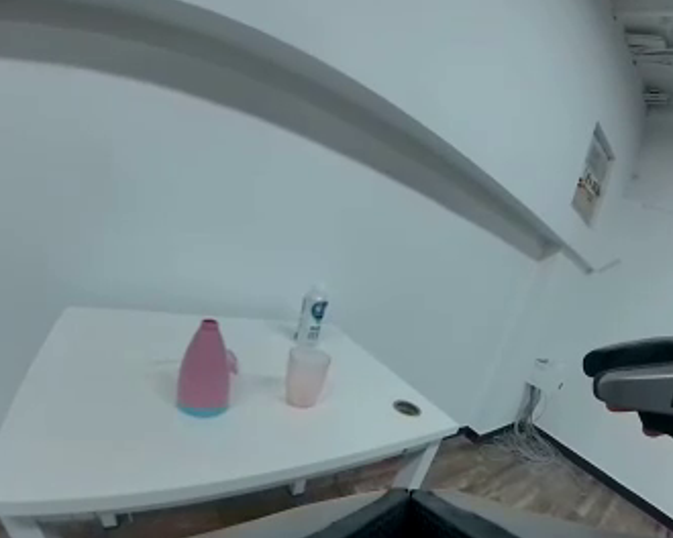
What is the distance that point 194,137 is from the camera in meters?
0.823

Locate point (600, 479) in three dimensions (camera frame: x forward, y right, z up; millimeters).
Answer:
(1439, 2009, -1571)

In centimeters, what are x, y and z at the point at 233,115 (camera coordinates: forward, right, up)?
(85.4, -28.9, 42.6)

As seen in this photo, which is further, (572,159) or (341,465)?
(572,159)

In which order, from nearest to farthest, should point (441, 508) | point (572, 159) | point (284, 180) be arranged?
1. point (441, 508)
2. point (284, 180)
3. point (572, 159)

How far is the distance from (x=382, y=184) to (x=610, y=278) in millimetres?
2024

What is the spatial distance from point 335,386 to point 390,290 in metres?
0.626

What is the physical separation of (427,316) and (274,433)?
103.3 cm

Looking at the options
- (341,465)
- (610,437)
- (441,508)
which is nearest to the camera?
(441,508)

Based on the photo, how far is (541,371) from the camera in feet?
6.113

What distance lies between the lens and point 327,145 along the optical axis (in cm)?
99.0

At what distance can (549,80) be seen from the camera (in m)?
1.143

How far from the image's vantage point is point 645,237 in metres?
1.632

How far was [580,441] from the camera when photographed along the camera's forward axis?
167.6 cm

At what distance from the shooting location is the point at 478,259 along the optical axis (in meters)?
1.430

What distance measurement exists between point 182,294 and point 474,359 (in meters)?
1.512

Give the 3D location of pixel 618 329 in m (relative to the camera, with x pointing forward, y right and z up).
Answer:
(1.646, 2.056, -0.344)

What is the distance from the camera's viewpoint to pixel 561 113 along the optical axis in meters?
1.230

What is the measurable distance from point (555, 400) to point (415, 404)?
2.141m

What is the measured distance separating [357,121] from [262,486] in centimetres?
102.8

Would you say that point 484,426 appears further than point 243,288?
Yes

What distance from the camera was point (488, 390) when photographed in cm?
178.3

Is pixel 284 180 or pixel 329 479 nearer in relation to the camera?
pixel 284 180
